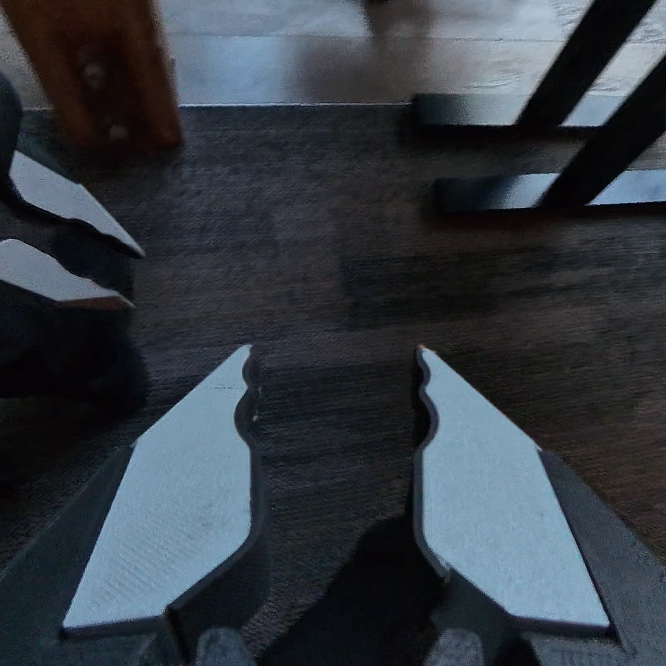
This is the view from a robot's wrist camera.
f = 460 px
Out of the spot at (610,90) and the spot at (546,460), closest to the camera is the spot at (546,460).
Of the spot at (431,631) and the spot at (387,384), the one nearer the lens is the spot at (431,631).
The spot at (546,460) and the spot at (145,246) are 804 millimeters apart.
